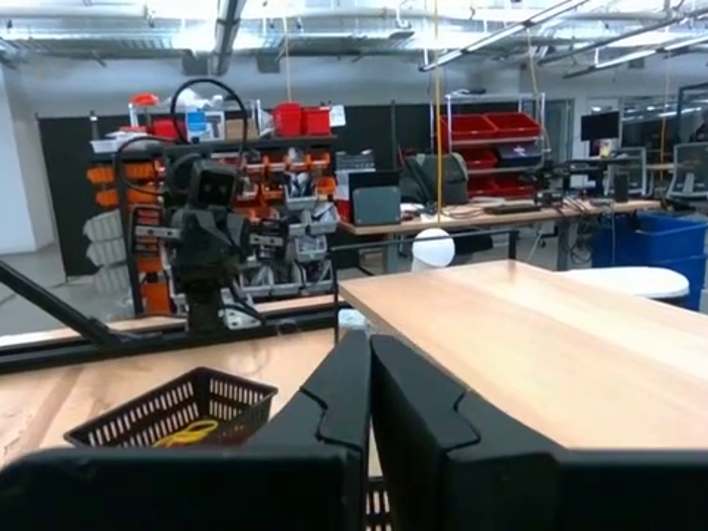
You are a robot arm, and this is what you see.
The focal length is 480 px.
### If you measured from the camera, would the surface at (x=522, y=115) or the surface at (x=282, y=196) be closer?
the surface at (x=282, y=196)

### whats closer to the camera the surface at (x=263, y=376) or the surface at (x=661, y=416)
the surface at (x=661, y=416)

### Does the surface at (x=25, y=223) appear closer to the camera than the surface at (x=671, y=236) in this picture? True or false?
false

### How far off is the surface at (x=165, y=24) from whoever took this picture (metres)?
roughly 4.01 meters

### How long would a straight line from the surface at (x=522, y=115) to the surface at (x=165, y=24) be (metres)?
roughly 3.48 meters

